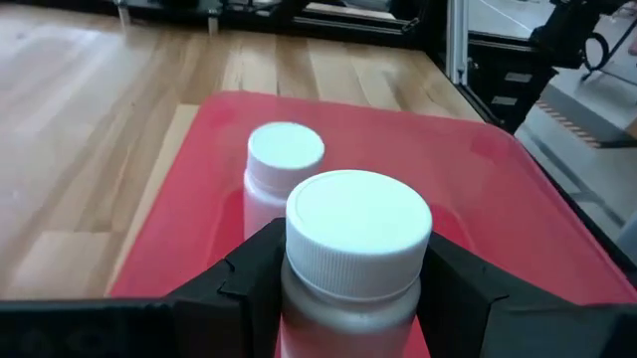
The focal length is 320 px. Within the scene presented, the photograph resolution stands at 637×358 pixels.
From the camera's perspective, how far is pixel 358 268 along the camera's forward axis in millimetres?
73

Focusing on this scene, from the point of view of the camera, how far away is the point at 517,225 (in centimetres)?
24.0

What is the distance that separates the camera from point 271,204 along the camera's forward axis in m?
0.144

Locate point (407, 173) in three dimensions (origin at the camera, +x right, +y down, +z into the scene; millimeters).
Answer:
(72, -7, 266)

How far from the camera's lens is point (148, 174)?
0.222 m

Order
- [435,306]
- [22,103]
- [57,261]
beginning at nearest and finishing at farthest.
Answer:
1. [435,306]
2. [57,261]
3. [22,103]

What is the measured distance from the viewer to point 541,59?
20.56 inches

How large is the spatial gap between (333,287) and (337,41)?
0.458 metres

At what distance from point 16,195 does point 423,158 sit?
29.1 centimetres

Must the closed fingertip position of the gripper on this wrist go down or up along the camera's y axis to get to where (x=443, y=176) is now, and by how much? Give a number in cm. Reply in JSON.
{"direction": "up", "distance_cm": 2.4}

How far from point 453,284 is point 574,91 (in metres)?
3.264

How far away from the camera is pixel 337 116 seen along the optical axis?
0.314 meters

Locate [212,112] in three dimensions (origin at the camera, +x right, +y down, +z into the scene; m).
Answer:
(-0.096, -0.061, 0.286)

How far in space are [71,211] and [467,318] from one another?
219 millimetres

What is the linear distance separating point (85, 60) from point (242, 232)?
0.894ft

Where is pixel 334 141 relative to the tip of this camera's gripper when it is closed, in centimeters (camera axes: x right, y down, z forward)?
(0.2, -5.4, 17.4)

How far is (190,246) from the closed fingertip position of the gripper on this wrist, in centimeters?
11.6

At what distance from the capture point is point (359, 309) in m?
0.079

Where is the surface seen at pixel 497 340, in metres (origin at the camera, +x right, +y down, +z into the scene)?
(0.033, 0.029, 0.059)

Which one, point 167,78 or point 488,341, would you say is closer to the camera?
point 488,341

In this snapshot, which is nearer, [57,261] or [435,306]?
[435,306]

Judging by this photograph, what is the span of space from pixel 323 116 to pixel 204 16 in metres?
0.246

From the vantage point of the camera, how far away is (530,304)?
0.057m

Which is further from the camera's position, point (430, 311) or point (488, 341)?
point (430, 311)

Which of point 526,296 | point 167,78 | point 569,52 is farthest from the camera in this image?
point 569,52

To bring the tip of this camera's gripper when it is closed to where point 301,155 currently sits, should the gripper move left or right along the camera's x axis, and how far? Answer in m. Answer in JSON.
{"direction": "left", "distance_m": 0.019}

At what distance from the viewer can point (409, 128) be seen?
1.037 feet
